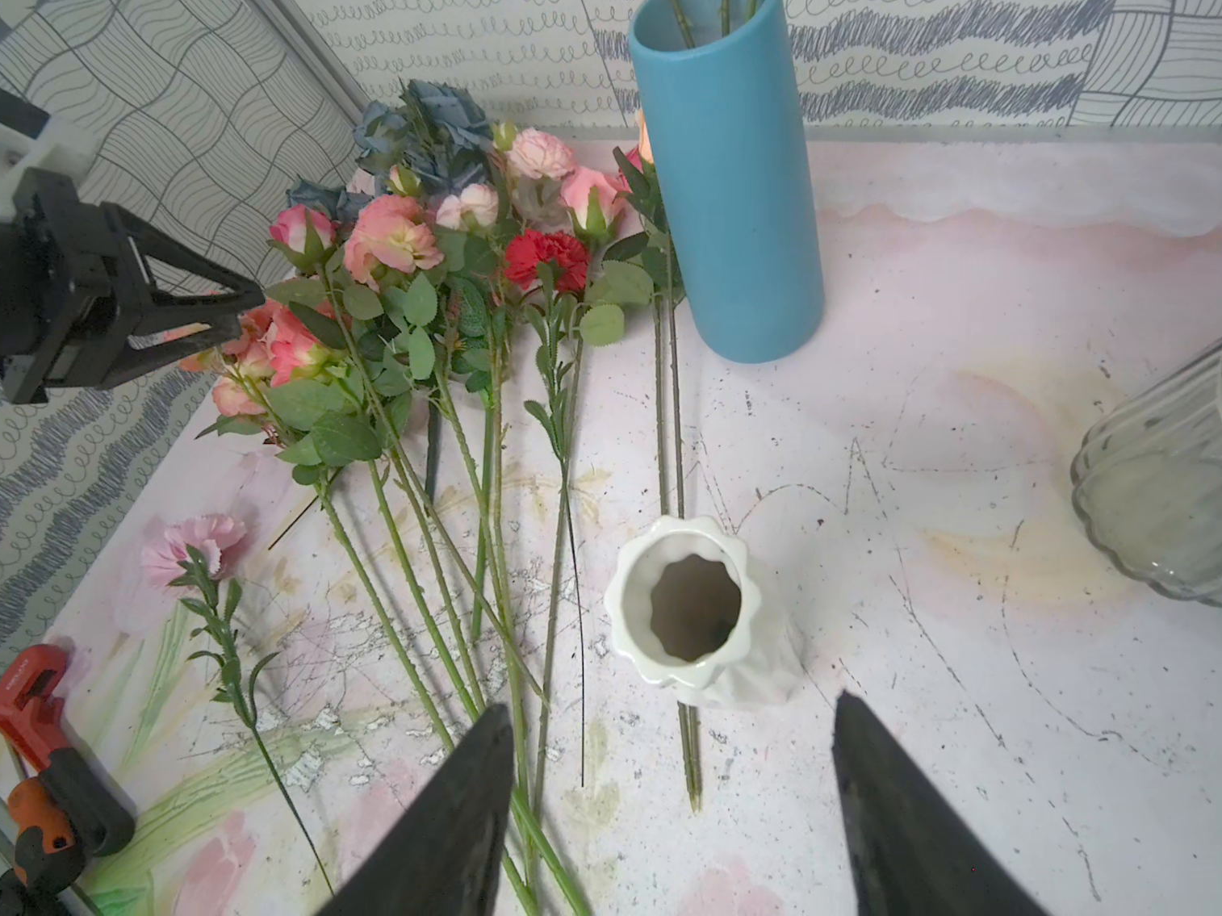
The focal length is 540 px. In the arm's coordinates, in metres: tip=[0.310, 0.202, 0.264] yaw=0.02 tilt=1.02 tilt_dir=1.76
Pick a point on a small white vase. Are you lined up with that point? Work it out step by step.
Small white vase: at (735, 662)
Spot straight below the gripper: (784, 757)
Error right in the image ≈ 0.001 m
Error up in the image ≈ 0.020 m
Image right, in the arm's axes = (cos(yaw), sin(yaw)) = (cos(0.02), sin(0.02)) = (1.000, 0.020)
Image up, in the arm's axes = (-sin(yaw), cos(yaw)) = (-0.020, 1.000)
Move = error right × image right + error up × image up = 0.001 × (1.000, 0.020) + 0.020 × (-0.020, 1.000) = (0.001, 0.020) m
New position = tip + move = (0.310, 0.202) + (0.001, 0.020) = (0.311, 0.222) m
Length of the move = √(0.001² + 0.020²) = 0.02002 m
Lined up (within 0.02 m)? 0.02002 ≥ 0.02, so no
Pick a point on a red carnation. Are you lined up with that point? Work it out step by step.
Red carnation: at (531, 248)
Spot straight below the gripper: (784, 757)
Error right in the image ≈ -0.164 m
Error up in the image ≈ 0.330 m
Image right, in the arm's axes = (cos(yaw), sin(yaw)) = (cos(0.02), sin(0.02)) = (1.000, 0.020)
Image up, in the arm's axes = (-sin(yaw), cos(yaw)) = (-0.020, 1.000)
Move = error right × image right + error up × image up = -0.164 × (1.000, 0.020) + 0.330 × (-0.020, 1.000) = (-0.171, 0.327) m
New position = tip + move = (0.310, 0.202) + (-0.171, 0.327) = (0.139, 0.529) m
Length of the move = √((-0.171)² + 0.327²) = 0.369 m
Lined up (within 0.02 m)? 0.369 ≥ 0.02, so no
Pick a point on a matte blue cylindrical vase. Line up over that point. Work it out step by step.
Matte blue cylindrical vase: at (719, 90)
Spot straight below the gripper: (784, 757)
Error right in the image ≈ 0.011 m (measured in the arm's xy plane; from this camera angle, the point appears left of the landing spot)
Error up in the image ≈ 0.238 m
Image right, in the arm's axes = (cos(yaw), sin(yaw)) = (cos(0.02), sin(0.02)) = (1.000, 0.020)
Image up, in the arm's axes = (-sin(yaw), cos(yaw)) = (-0.020, 1.000)
Move = error right × image right + error up × image up = 0.011 × (1.000, 0.020) + 0.238 × (-0.020, 1.000) = (0.006, 0.238) m
New position = tip + move = (0.310, 0.202) + (0.006, 0.238) = (0.316, 0.440) m
Length of the move = √(0.006² + 0.238²) = 0.238 m
Lined up already (within 0.02 m)? 0.238 ≥ 0.02, so no
